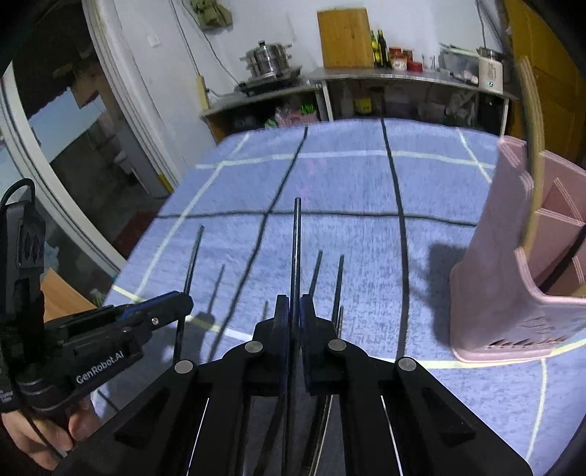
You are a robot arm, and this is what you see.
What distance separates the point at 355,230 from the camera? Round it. 9 inches
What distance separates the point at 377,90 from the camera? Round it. 41 inches
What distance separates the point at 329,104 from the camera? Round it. 38 inches
